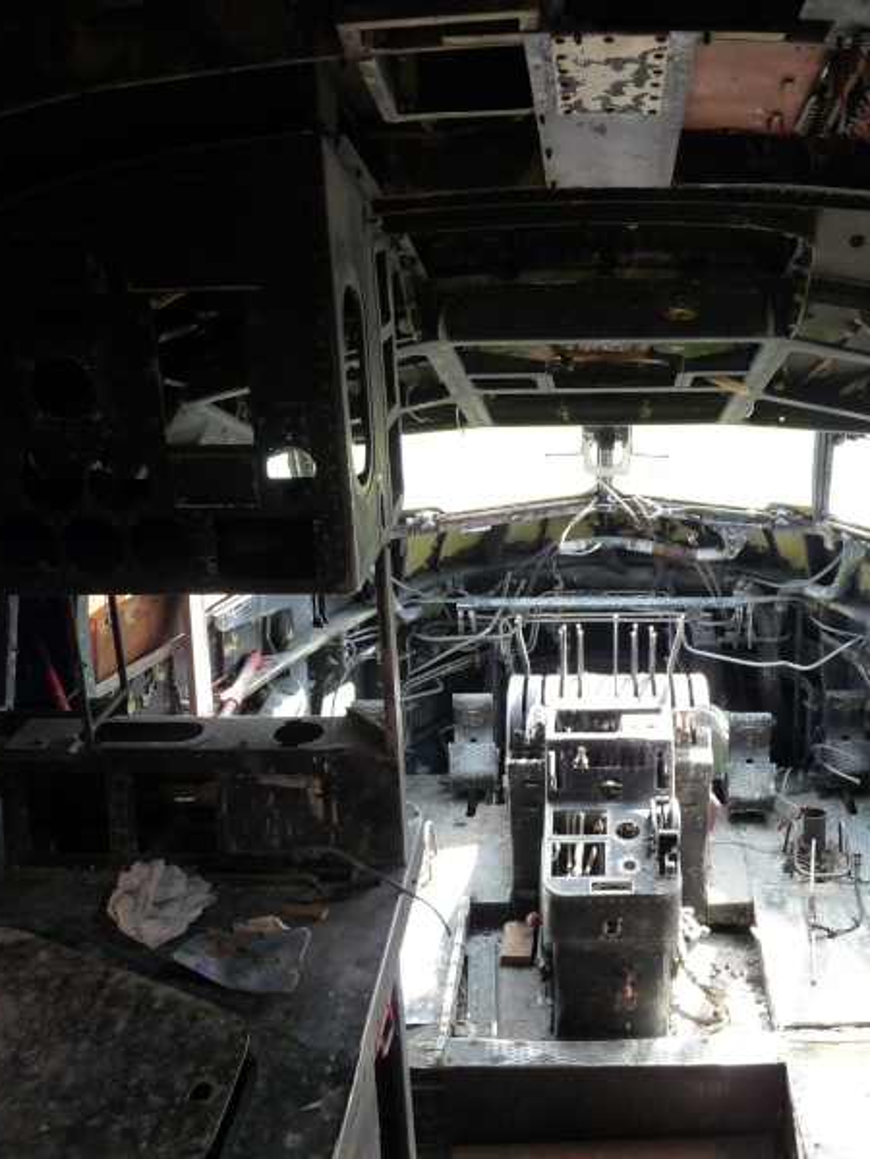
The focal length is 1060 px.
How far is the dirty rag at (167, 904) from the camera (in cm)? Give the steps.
Opposite edges: (183, 869), (124, 934)
True span ≈ 29.3 cm
Apparent span = √((183 - 124)² + (934 - 869)²) = 88 px
Depth = focal length · true span / apparent span = 1060 · 29.3 / 88 = 352.9 cm
